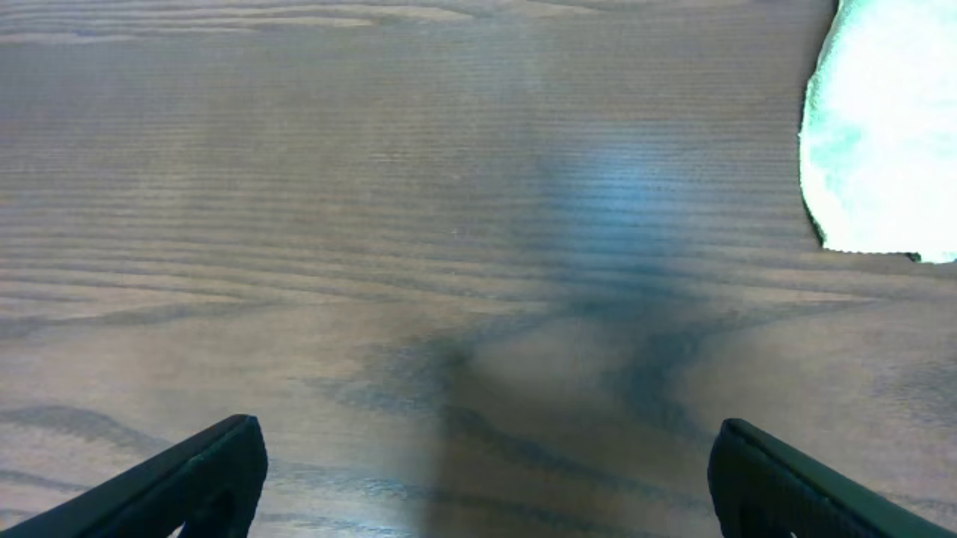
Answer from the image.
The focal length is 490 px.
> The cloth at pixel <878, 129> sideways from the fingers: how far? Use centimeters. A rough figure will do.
Right 18 centimeters.
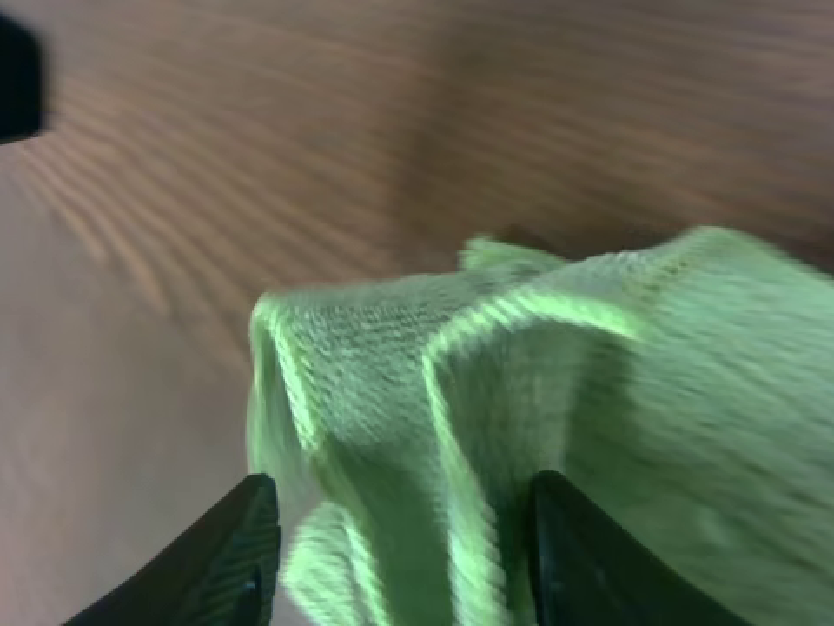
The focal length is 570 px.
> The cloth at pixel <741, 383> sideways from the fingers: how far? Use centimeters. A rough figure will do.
Right 7 centimeters.
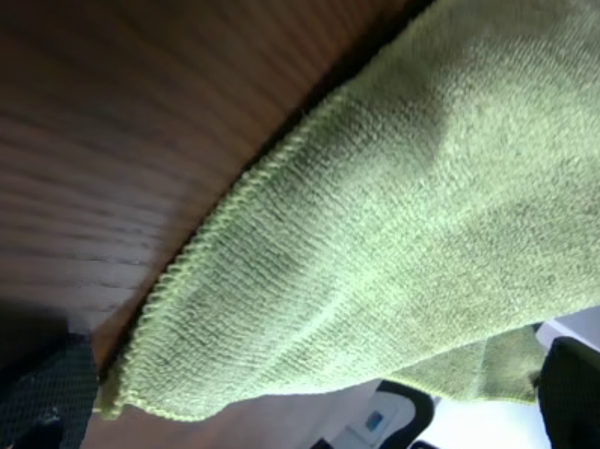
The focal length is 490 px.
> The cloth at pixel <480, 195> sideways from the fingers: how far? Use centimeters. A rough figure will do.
Right 5 centimeters.
